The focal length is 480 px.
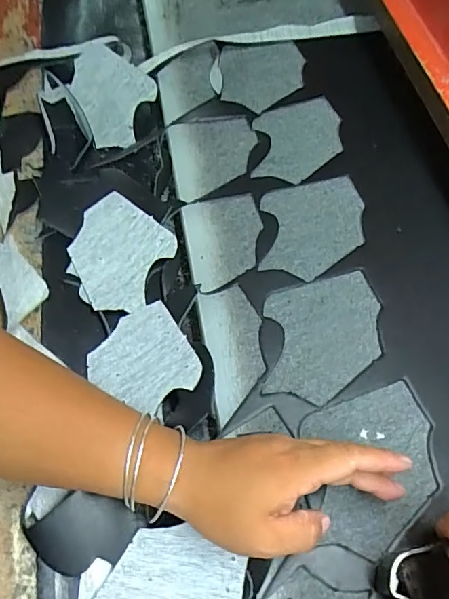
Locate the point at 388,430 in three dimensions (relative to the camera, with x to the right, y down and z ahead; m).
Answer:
(0.130, 0.104, 0.383)

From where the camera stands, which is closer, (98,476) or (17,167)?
(98,476)

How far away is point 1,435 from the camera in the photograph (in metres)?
0.295

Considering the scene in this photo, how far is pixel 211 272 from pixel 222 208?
7.4cm

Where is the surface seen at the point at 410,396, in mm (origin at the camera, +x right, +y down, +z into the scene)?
(153, 80, 396)

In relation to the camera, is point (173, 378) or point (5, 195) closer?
point (173, 378)

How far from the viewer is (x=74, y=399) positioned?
1.030ft

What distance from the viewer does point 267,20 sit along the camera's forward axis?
0.580 meters

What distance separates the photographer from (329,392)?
1.298 ft

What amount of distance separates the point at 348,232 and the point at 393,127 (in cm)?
14.2

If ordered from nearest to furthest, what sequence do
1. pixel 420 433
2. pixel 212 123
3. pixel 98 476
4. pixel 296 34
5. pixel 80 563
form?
1. pixel 98 476
2. pixel 80 563
3. pixel 420 433
4. pixel 212 123
5. pixel 296 34

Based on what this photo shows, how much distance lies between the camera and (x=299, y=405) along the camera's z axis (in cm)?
39.0

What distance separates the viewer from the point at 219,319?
0.422 m

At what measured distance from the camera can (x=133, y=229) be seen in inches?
18.96

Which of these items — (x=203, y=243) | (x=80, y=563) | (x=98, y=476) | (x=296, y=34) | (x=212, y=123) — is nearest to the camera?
(x=98, y=476)

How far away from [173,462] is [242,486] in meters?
0.048

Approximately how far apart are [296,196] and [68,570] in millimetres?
382

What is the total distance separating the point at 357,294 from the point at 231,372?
0.454ft

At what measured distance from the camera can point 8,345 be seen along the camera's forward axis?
31.5 cm

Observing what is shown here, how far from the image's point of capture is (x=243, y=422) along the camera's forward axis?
0.379 m

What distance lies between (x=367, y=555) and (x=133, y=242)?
33.5 cm

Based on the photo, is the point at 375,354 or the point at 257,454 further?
the point at 375,354

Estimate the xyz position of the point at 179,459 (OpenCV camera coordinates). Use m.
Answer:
(-0.029, 0.105, 0.313)
